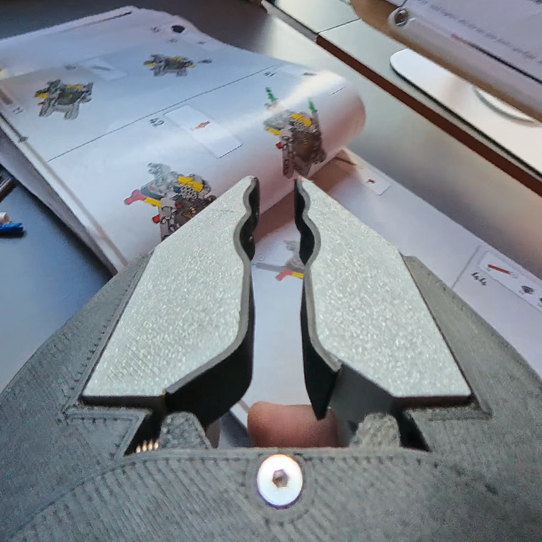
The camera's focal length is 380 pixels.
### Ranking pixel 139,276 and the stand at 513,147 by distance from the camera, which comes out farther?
It would be the stand at 513,147.

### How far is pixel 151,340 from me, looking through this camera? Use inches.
Around 3.0 in.

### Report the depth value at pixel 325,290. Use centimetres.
It's 8.6 cm away.

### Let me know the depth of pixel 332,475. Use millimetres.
Depth: 55 mm.

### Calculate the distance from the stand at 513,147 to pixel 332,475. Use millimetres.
364 mm

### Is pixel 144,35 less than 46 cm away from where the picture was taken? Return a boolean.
True

